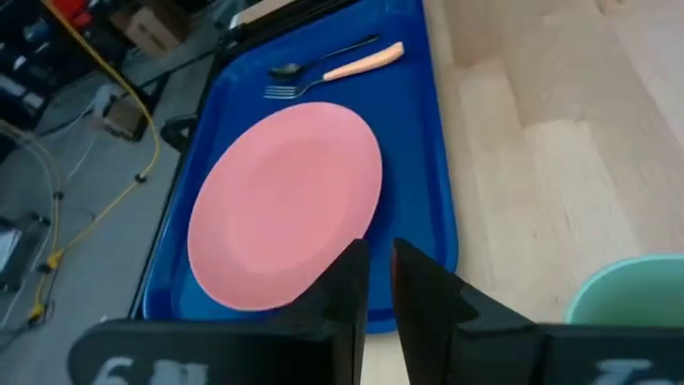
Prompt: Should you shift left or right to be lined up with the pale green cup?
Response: I'd say right.

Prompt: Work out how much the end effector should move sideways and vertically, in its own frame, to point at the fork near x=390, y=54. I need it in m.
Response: You'd move 0.046 m right and 0.075 m up.

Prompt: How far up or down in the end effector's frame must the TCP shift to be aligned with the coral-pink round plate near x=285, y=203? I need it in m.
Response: The gripper should go 0.090 m down.

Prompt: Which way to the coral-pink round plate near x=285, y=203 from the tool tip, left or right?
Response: Easy: left.

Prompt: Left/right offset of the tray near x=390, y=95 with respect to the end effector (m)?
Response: 0.044 m right or so.

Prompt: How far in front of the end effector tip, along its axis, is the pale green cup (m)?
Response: Roughly 0.036 m.

